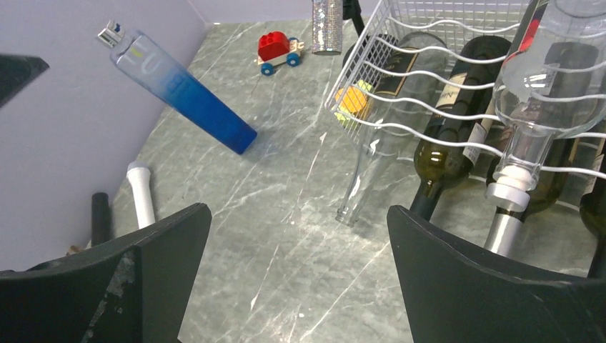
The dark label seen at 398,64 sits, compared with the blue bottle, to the right in the photo.
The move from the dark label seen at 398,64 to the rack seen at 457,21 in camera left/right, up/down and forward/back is 6.6 cm to the right, 4.3 cm up and 4.2 cm back.
